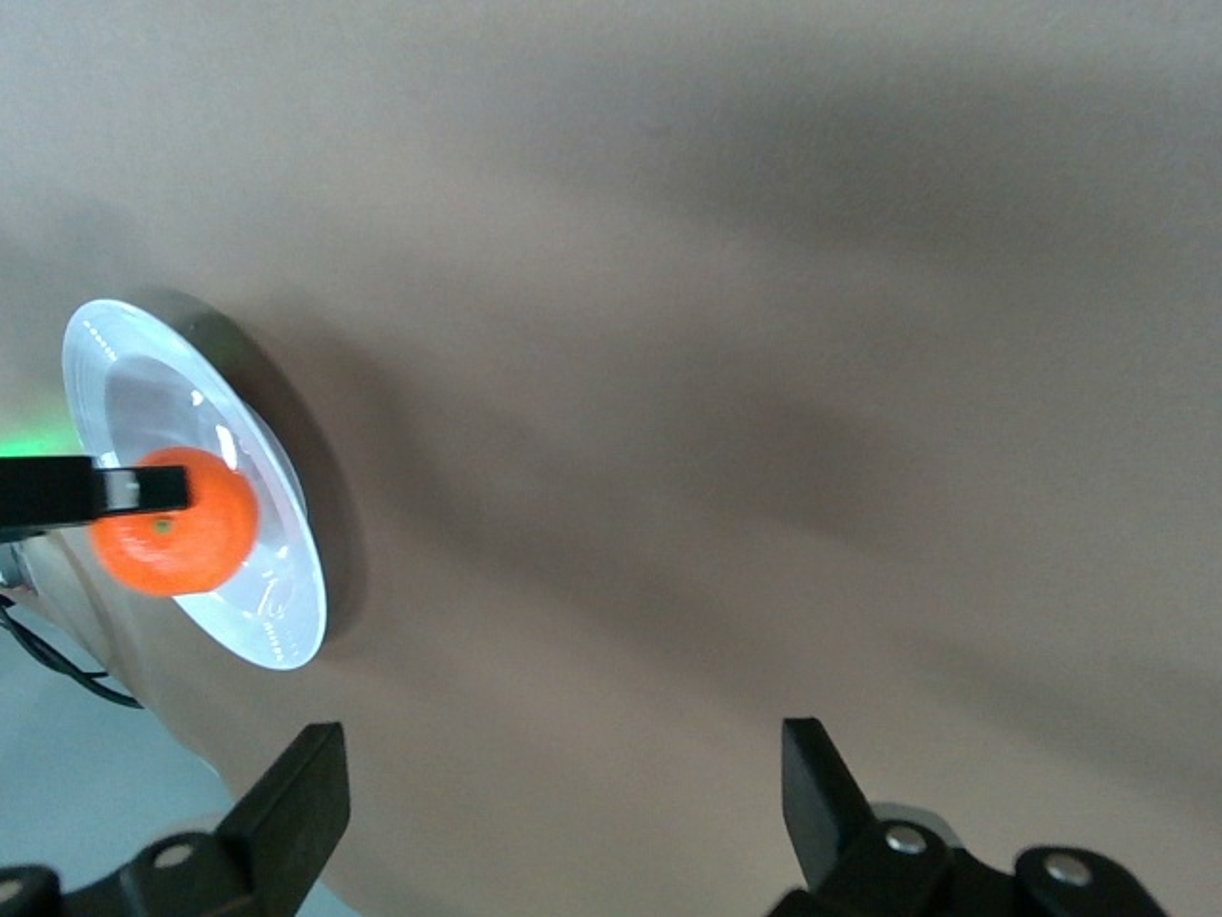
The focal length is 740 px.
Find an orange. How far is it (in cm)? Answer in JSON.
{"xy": [180, 553], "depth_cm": 35.6}
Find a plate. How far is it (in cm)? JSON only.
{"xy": [146, 392], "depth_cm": 40.6}
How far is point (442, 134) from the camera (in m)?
0.246
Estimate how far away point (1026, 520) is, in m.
0.192
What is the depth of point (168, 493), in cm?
34.4
